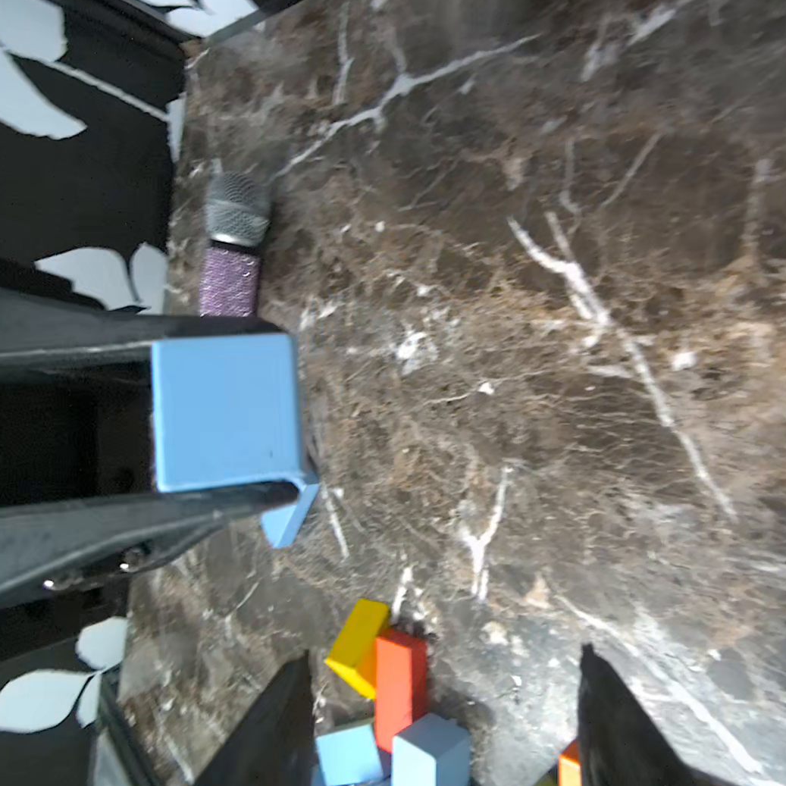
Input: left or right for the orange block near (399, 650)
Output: left
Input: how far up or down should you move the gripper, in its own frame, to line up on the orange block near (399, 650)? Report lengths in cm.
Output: down: 16.9 cm
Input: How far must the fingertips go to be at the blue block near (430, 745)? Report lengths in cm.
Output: 21.0 cm
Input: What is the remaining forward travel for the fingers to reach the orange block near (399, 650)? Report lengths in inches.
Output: 5.4 in
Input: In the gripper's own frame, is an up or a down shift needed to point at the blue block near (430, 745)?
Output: down
